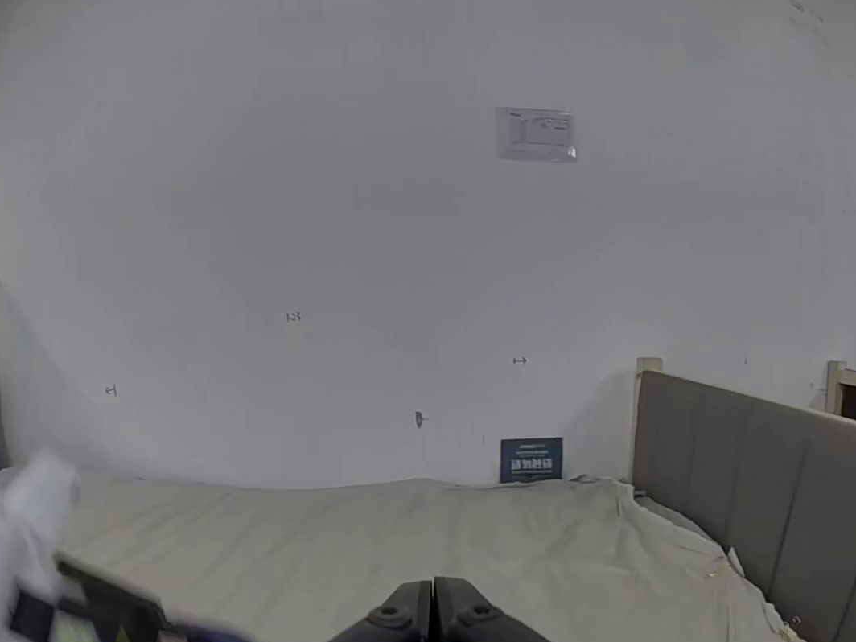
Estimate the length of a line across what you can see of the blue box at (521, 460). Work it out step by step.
Real size ≈ 17.9 cm
Edges: (500, 461), (562, 459)
Size in pixels = sqrt((562 - 500)^2 + (461 - 459)^2) = 62 px
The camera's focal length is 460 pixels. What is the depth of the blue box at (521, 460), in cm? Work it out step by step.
Distance from the camera = focal length * real size / size in pixels = 460 * 17.9 / 62 = 132.8 cm
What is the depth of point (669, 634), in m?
0.518
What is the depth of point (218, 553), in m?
0.787
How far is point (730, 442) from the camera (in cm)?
69.9
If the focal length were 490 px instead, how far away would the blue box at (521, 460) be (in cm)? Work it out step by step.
Distance from the camera = focal length * real size / size in pixels = 490 * 17.9 / 62 = 141.5 cm
